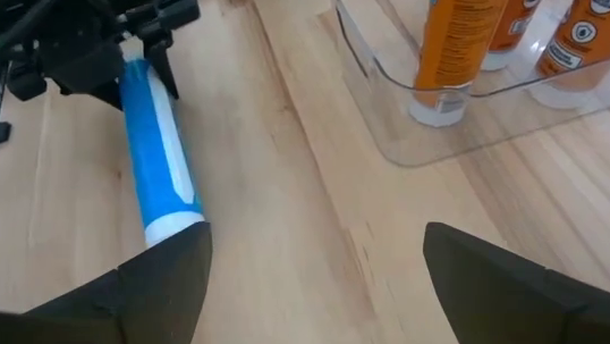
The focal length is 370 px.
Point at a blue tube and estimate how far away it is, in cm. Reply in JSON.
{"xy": [171, 210], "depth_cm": 25.7}
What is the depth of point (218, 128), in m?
0.38
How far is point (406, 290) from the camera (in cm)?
26.9
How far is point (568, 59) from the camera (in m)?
0.28
